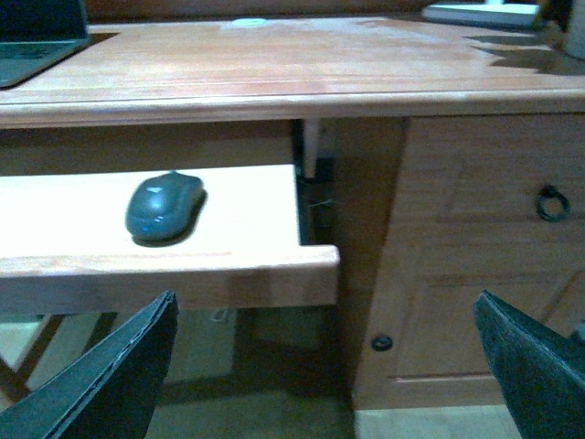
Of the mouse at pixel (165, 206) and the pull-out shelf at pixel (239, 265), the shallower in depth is the pull-out shelf.
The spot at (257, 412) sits eighty-four centimetres from the camera.
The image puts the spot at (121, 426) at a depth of seven centimetres.
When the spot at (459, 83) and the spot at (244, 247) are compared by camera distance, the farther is the spot at (459, 83).
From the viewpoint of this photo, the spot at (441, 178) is forty-three centimetres away.
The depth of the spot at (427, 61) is forty-five centimetres.
